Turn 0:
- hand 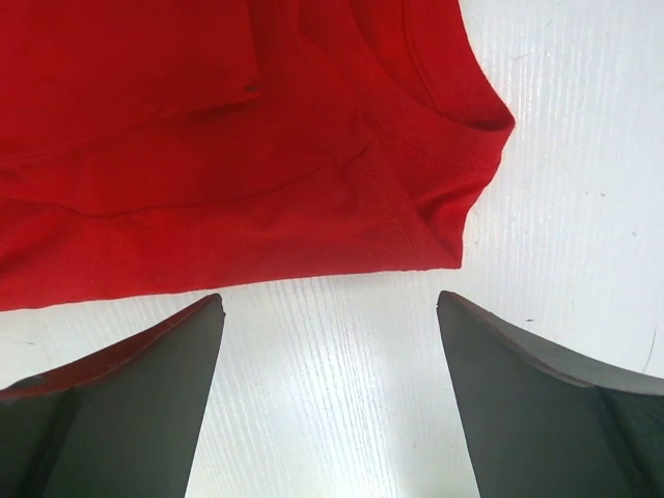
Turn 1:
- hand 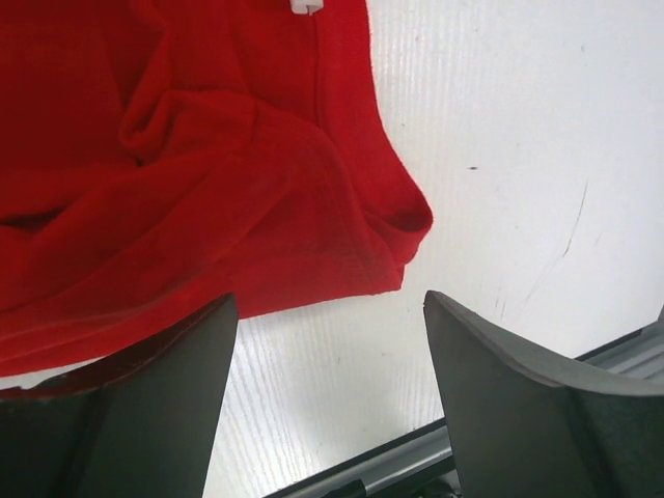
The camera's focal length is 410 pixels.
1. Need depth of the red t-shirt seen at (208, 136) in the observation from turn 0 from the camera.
The depth of the red t-shirt seen at (208, 136) in the observation from turn 0 is 7.2 inches.
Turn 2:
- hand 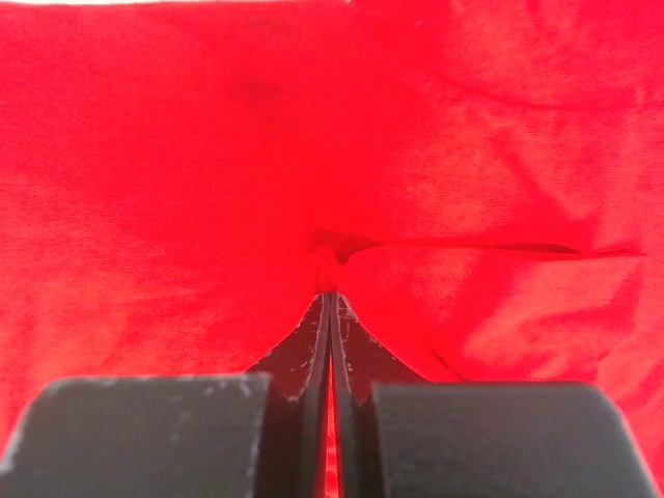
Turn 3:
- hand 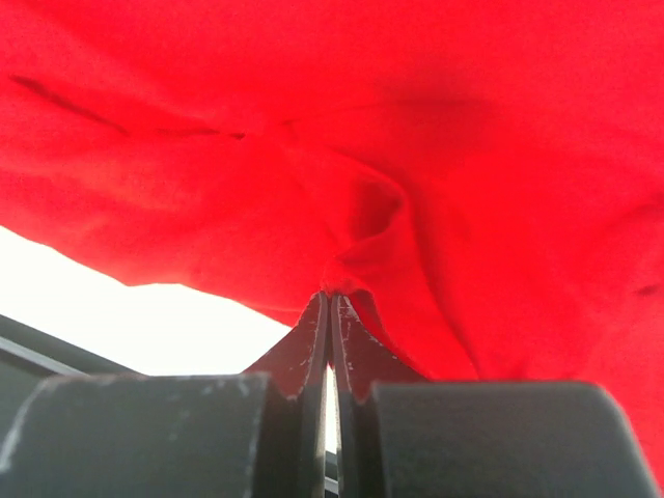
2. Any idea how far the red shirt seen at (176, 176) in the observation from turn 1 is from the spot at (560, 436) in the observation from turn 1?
Measured point to point, the red shirt seen at (176, 176) in the observation from turn 1 and the spot at (560, 436) in the observation from turn 1 are 4.7 inches apart.
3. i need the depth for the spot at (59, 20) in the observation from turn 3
The camera is separated from the spot at (59, 20) in the observation from turn 3 by 7.7 inches.
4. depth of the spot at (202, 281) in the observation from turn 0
The camera's distance to the spot at (202, 281) in the observation from turn 0 comes out to 8.2 inches.
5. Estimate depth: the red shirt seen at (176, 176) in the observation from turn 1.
Seen from the camera, the red shirt seen at (176, 176) in the observation from turn 1 lies at a depth of 5.0 inches.
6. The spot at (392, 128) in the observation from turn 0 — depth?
The spot at (392, 128) in the observation from turn 0 sits 7.3 inches from the camera.
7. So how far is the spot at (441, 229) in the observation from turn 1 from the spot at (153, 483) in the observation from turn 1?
In the real scene, the spot at (441, 229) in the observation from turn 1 and the spot at (153, 483) in the observation from turn 1 are separated by 6.5 inches, point to point.
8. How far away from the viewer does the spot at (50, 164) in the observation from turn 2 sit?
From the lens, the spot at (50, 164) in the observation from turn 2 is about 5.9 inches away.
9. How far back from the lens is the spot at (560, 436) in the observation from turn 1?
The estimated depth of the spot at (560, 436) in the observation from turn 1 from the camera is 2.5 inches.
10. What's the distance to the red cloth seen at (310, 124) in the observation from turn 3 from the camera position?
The red cloth seen at (310, 124) in the observation from turn 3 sits 7.4 inches from the camera.
